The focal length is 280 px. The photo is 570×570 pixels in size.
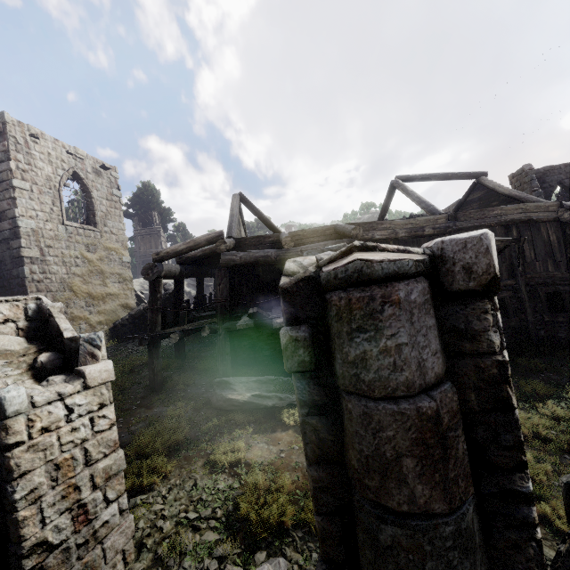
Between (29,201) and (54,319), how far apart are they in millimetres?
12187

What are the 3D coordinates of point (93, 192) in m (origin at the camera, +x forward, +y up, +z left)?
(15.97, 5.16, 10.75)

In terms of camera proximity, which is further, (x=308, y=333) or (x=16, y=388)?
(x=16, y=388)

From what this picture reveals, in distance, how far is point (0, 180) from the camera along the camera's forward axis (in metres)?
12.3

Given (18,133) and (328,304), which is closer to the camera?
(328,304)

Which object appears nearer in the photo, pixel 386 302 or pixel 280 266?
pixel 386 302

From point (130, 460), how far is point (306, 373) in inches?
248

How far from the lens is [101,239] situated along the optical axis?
16094mm

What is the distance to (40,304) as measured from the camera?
4.46m

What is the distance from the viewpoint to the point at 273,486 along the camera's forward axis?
17.1 feet

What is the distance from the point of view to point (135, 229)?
121ft

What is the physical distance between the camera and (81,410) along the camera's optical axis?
3832 mm

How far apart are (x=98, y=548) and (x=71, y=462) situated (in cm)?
124

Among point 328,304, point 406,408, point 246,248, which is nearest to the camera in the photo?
point 406,408

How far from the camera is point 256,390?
27.2 ft

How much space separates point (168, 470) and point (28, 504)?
3.03m

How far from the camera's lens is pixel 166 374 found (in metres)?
10.8

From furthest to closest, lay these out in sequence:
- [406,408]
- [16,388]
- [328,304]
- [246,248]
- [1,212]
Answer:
[1,212] → [246,248] → [16,388] → [328,304] → [406,408]

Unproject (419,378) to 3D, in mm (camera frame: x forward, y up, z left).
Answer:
(1501, -495, -706)

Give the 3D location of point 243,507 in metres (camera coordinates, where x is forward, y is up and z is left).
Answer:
(4.77, -3.72, 0.69)

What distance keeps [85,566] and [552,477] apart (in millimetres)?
8050

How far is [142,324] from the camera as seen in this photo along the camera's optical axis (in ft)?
54.1

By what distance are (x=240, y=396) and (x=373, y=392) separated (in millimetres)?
6996
